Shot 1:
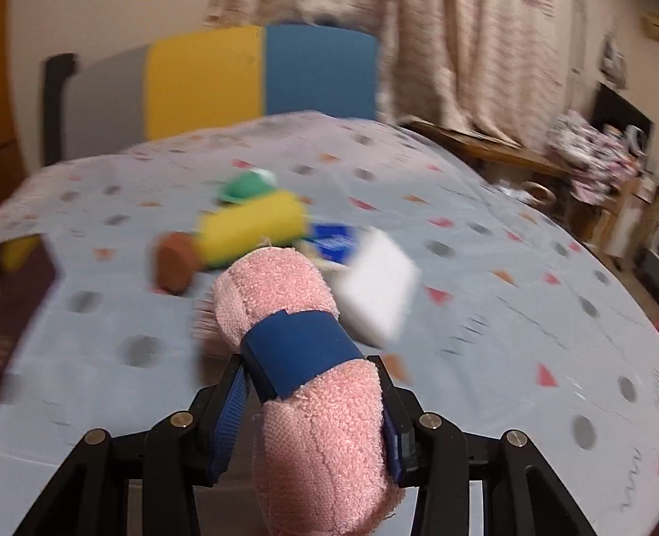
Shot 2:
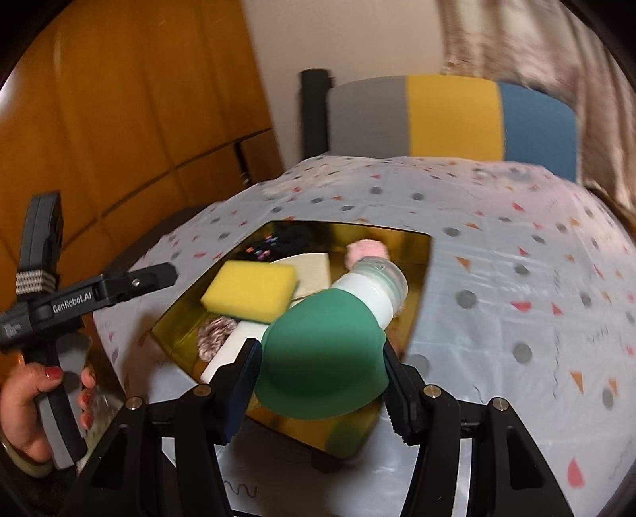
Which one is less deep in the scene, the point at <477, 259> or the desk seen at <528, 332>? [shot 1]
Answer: The closer one is the desk seen at <528, 332>.
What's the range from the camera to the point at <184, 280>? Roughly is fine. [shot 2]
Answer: The point at <184, 280> sits about 43 centimeters away.
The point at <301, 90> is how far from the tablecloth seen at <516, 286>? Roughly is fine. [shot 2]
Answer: Around 129 centimeters, point to point.
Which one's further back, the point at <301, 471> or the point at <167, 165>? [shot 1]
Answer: The more distant is the point at <167, 165>.
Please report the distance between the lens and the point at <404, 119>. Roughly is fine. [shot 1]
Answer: Close to 107 centimeters.
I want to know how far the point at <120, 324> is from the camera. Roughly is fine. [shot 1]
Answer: That's 20 centimeters.
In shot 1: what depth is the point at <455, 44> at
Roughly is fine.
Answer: It's 81 centimeters away.
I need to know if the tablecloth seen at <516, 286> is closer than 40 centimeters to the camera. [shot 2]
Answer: yes
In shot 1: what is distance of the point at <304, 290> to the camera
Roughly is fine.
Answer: About 12 centimeters from the camera.
